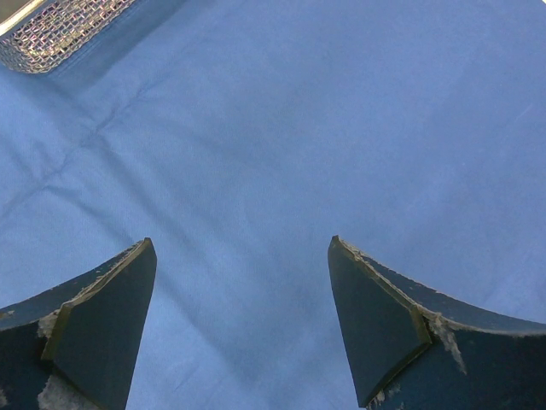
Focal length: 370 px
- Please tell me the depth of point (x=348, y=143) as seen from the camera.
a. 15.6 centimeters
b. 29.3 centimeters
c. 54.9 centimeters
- b. 29.3 centimeters
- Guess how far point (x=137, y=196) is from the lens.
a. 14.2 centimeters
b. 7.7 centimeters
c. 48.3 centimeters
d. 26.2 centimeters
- d. 26.2 centimeters
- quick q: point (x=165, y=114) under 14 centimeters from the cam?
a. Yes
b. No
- b. No
